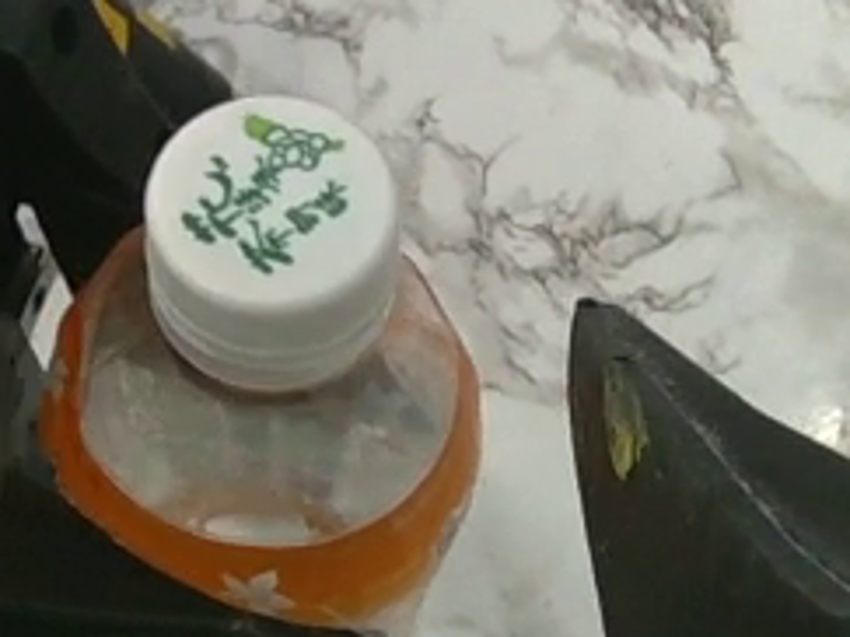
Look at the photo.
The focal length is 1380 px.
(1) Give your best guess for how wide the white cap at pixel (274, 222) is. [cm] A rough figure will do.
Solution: approx. 3 centimeters
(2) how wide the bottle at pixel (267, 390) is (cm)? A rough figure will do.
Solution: approx. 6 centimeters
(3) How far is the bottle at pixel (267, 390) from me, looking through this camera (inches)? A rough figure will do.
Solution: approx. 7 inches
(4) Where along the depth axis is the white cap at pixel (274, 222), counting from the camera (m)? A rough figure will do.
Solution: approx. 0.16 meters
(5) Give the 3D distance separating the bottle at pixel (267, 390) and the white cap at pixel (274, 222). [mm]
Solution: approx. 24 millimeters
